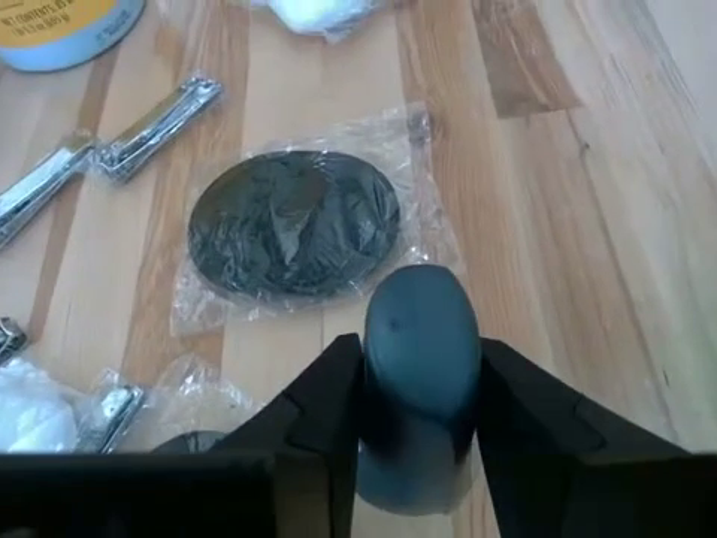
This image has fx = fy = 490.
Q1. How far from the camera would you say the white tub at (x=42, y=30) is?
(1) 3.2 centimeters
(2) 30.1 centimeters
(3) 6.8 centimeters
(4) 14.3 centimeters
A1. 2

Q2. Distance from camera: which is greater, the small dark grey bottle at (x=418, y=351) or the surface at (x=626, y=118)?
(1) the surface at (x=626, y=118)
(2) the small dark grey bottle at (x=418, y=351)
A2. 1

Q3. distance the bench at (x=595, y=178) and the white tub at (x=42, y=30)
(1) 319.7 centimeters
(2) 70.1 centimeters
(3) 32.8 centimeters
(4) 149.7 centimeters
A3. 3

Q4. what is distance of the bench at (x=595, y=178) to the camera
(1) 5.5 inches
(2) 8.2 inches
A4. 2

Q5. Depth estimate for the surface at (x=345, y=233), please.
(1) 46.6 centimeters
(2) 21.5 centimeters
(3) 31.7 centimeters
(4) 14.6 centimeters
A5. 2

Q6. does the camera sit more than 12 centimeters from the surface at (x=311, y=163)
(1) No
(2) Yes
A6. 2

